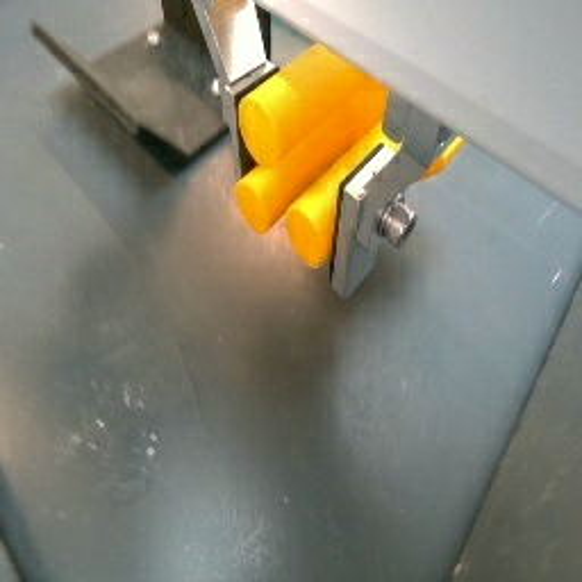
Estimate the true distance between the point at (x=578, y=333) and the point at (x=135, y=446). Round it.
approx. 20 centimetres
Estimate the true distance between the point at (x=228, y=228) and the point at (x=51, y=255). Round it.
approx. 10 centimetres
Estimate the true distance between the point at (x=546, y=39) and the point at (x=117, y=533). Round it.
approx. 16 centimetres
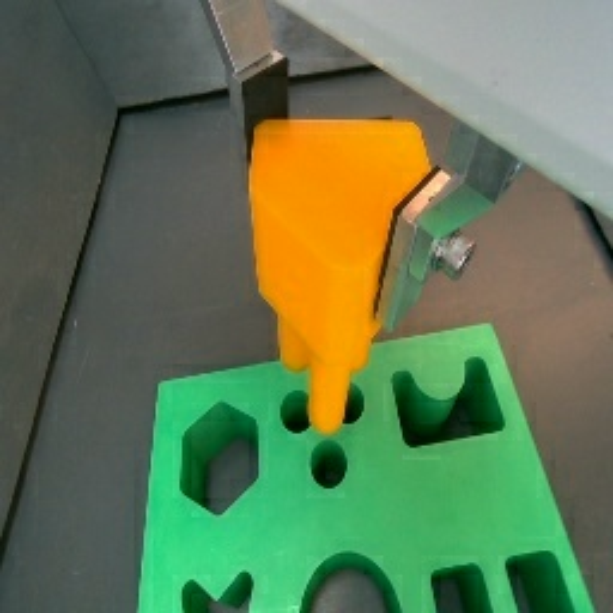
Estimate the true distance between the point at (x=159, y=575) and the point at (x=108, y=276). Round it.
approx. 24 centimetres
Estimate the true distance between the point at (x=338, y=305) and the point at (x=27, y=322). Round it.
approx. 31 centimetres
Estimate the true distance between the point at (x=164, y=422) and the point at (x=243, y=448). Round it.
approx. 6 centimetres
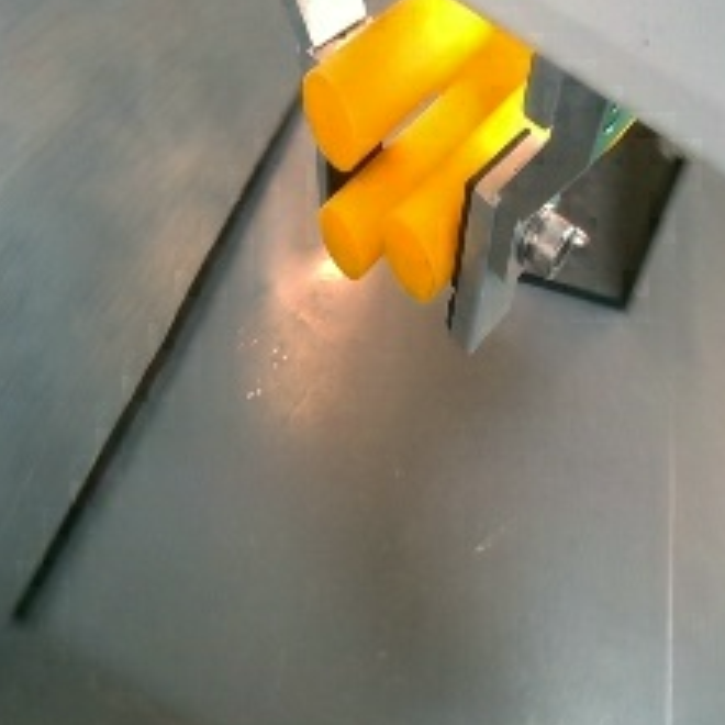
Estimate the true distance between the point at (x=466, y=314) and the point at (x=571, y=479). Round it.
approx. 13 centimetres
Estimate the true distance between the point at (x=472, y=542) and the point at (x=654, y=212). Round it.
approx. 14 centimetres
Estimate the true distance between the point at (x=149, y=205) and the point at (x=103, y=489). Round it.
approx. 11 centimetres
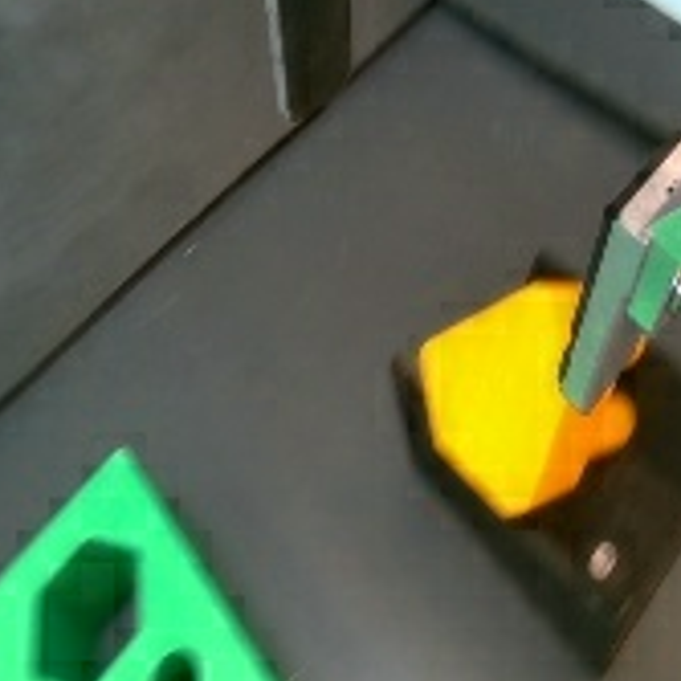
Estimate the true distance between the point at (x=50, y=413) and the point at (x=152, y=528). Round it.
approx. 15 centimetres
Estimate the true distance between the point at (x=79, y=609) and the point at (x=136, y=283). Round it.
approx. 18 centimetres
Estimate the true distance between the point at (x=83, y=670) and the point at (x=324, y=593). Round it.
approx. 12 centimetres
